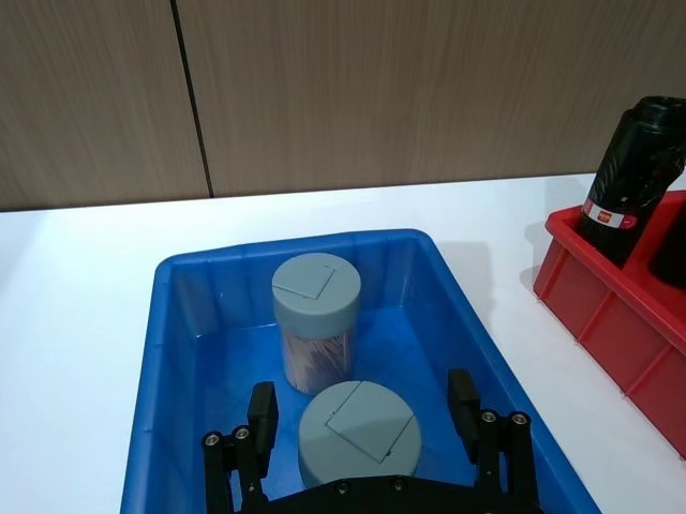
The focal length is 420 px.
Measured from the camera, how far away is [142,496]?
152 mm

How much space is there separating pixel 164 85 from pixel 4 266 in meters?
0.203

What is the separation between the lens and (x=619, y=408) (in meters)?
0.274

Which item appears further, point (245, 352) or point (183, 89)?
point (183, 89)

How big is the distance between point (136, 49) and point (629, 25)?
466 mm

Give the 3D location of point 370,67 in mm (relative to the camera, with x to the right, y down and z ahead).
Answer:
(24, -172, 395)

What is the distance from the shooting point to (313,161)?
44.4 centimetres

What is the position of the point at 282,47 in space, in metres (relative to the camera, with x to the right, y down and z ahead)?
(-0.055, -0.178, 0.368)

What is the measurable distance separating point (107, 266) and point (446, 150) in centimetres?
35.6

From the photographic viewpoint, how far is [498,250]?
1.318 feet

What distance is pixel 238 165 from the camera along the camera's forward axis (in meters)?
0.430

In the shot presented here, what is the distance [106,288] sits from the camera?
0.337 metres

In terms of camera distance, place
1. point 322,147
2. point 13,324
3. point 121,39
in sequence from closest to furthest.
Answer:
point 13,324, point 121,39, point 322,147

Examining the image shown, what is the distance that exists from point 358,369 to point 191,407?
10.5cm

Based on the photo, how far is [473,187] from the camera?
0.492m

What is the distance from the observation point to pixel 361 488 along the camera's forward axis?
12.1 centimetres

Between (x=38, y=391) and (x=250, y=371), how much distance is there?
13.4cm

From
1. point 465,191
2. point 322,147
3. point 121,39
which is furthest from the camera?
point 465,191

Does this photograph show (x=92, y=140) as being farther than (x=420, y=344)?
Yes

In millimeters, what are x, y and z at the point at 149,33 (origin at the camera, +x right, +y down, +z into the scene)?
(-159, -177, 341)

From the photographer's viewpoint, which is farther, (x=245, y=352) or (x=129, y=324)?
(x=129, y=324)

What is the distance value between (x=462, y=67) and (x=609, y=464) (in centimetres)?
35.0

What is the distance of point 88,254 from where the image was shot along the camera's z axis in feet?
1.204
